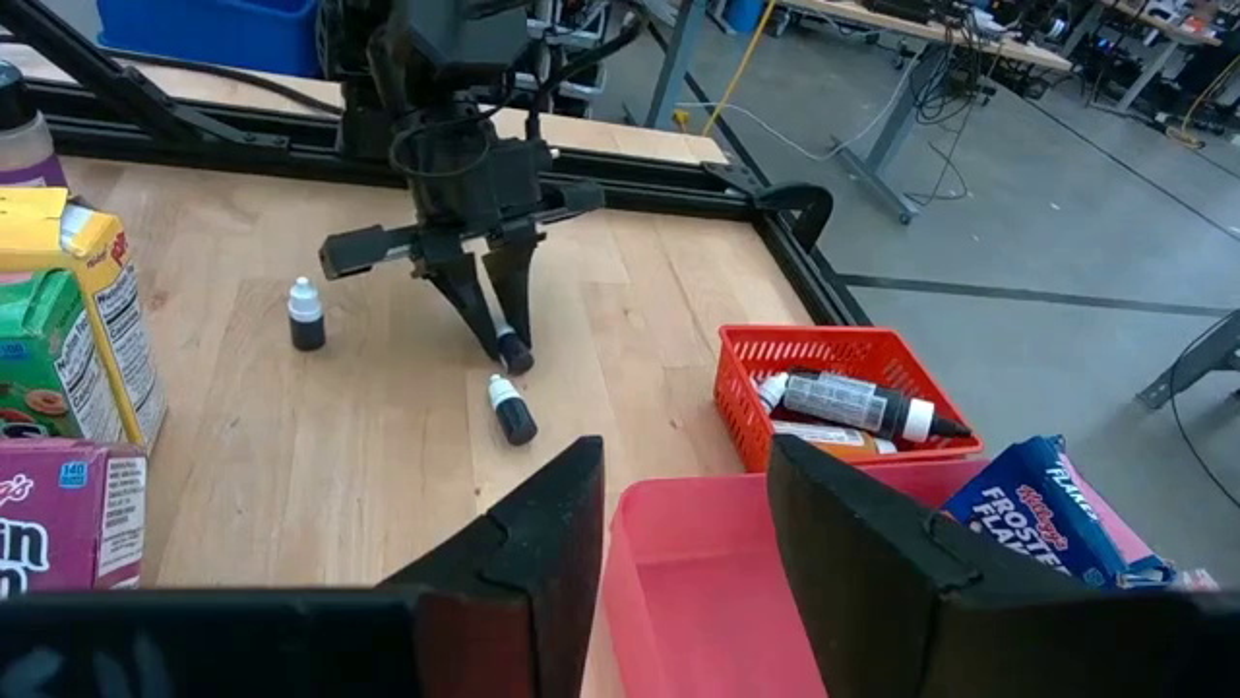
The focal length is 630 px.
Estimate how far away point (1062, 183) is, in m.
3.74
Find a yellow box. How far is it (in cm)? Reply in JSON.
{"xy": [59, 235], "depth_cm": 23.1}
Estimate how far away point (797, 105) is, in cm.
357.4
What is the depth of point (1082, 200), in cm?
358.6
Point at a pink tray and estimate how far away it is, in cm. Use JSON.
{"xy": [708, 633], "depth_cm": 32.0}
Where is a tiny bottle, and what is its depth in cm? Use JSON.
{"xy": [307, 330], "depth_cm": 37.3}
